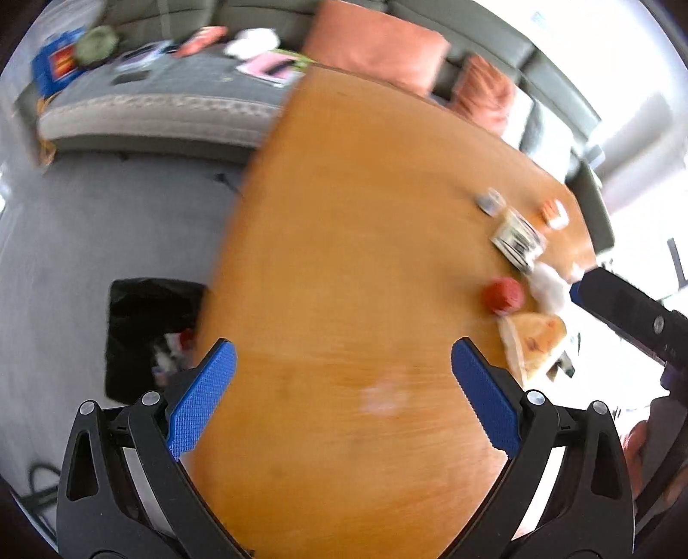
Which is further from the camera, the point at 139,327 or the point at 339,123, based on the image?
the point at 139,327

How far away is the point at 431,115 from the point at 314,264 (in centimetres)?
36.2

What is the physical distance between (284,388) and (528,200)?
49.7 cm

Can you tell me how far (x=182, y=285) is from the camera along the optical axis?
589mm

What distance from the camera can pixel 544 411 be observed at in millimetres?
56

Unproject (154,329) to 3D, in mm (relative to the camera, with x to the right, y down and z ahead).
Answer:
(-593, 171, 659)

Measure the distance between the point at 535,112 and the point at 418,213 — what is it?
4.205ft

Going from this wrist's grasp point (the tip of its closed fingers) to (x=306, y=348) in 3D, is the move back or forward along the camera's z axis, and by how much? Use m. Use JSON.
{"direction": "forward", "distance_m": 0.072}

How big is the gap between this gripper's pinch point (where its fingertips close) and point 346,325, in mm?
89

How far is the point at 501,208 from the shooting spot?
35.1cm

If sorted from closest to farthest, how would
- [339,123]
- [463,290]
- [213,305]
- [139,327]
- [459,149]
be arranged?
[213,305], [463,290], [339,123], [459,149], [139,327]

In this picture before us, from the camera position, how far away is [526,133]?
95.3cm

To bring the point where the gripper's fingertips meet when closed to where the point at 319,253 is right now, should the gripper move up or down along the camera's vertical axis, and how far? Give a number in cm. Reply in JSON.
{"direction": "up", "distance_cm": 5.3}

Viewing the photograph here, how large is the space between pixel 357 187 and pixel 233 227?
0.14 meters

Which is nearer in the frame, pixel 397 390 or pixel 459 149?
pixel 397 390

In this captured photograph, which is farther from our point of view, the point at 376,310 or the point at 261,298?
the point at 376,310

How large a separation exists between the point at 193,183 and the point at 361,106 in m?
0.90

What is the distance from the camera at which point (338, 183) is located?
270 millimetres

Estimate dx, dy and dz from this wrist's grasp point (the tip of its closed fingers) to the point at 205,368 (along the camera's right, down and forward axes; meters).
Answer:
(-0.051, 0.000, -0.046)

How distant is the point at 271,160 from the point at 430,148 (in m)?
0.23

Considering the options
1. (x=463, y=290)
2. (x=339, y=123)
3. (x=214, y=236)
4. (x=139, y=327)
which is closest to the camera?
(x=463, y=290)

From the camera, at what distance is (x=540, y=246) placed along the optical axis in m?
0.32

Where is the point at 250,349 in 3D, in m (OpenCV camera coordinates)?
(-0.073, 0.058, 0.189)

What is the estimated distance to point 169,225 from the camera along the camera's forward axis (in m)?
0.86

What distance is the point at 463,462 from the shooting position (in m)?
0.20

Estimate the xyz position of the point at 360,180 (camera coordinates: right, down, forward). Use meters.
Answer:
(0.016, -0.103, 0.280)

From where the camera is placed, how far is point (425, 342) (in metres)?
0.23
